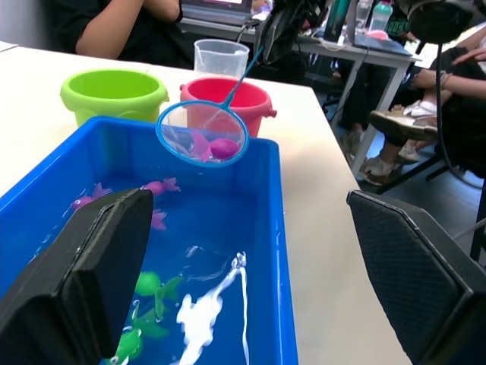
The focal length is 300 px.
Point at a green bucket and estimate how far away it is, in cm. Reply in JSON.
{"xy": [142, 98], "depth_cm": 32.3}
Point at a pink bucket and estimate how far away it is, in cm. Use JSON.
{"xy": [216, 91], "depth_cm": 40.6}
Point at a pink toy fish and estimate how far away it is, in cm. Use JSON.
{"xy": [171, 185], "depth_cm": 32.3}
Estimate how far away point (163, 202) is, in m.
0.309
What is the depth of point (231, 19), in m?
1.138
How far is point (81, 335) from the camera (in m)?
0.060
